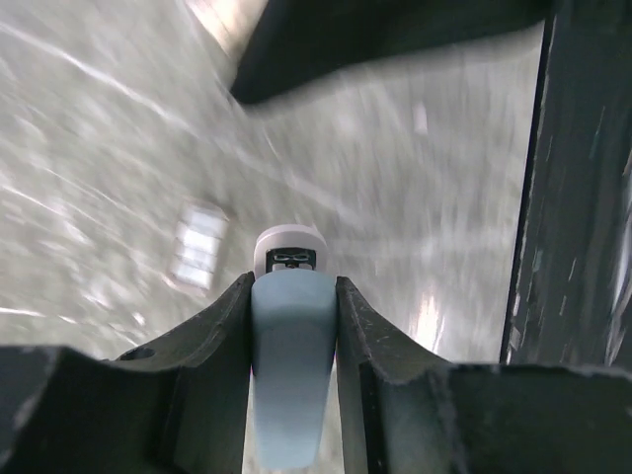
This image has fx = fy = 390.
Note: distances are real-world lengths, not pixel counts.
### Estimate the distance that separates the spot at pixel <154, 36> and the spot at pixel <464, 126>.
Roughly 9.1 inches in a straight line.

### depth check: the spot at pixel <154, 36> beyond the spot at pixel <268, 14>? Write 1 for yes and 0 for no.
1

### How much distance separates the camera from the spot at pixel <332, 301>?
4.7 inches.

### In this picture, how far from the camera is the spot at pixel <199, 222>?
Its depth is about 10.4 inches.

